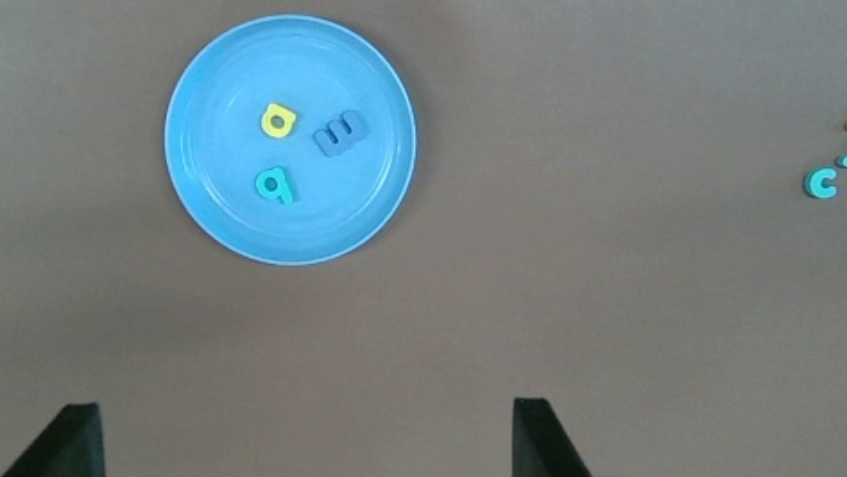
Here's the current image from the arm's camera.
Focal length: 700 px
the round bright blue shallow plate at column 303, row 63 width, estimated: 197 mm
